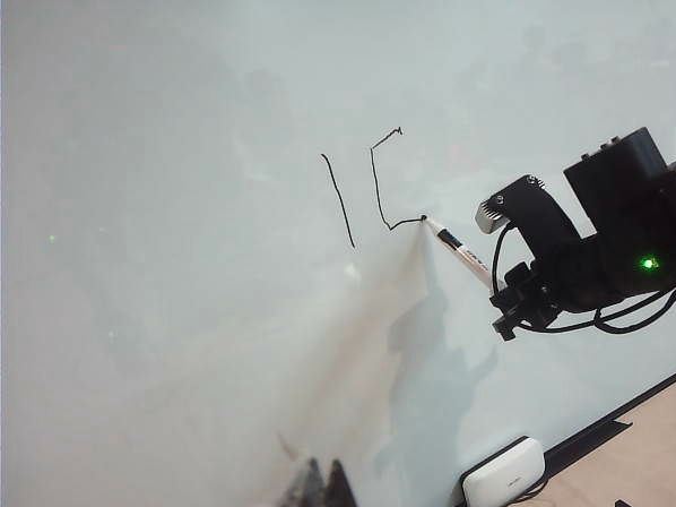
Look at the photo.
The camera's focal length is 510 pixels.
end effector tip to the whiteboard at (x=205, y=340) distance (inches): 17.1
